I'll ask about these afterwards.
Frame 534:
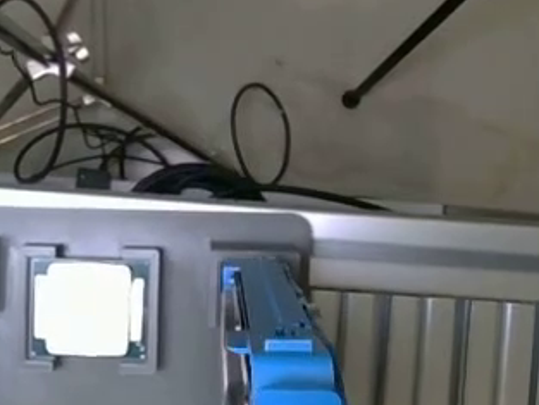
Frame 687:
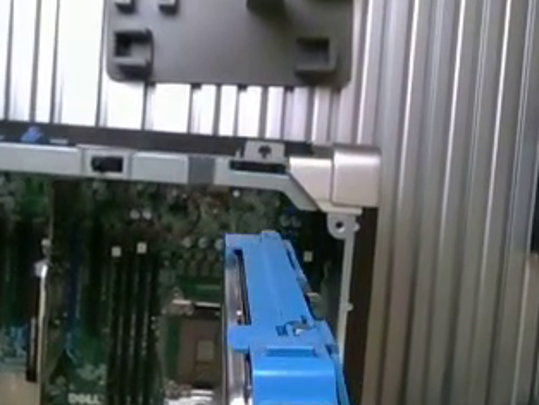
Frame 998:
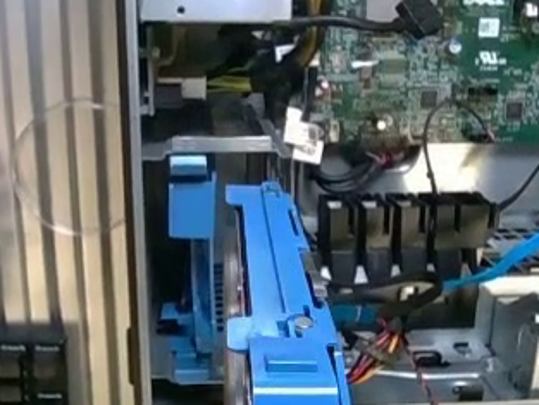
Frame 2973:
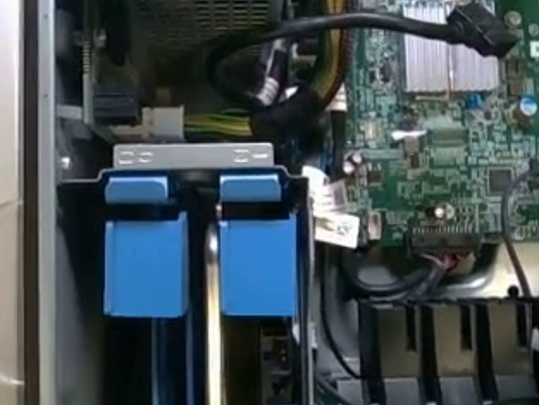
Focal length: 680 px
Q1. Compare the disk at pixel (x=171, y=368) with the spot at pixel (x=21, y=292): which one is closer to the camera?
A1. The disk at pixel (x=171, y=368).

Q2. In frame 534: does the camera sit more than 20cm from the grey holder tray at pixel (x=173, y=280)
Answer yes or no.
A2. Yes.

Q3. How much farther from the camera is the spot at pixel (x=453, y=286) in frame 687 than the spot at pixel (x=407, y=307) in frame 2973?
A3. 35.4cm.

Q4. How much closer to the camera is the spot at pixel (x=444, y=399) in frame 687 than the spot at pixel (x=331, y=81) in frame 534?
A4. 57.1cm.

